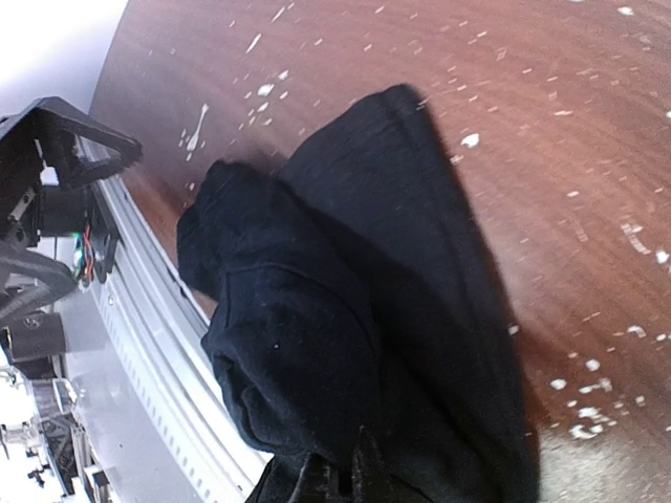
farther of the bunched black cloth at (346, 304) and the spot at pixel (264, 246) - The spot at pixel (264, 246).
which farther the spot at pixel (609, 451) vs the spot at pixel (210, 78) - The spot at pixel (210, 78).
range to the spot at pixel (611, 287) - 3 inches.
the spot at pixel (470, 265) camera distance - 4 inches.
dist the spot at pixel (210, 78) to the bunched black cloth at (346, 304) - 7 inches.
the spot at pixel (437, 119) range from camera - 5 inches.
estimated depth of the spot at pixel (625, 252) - 3 inches.
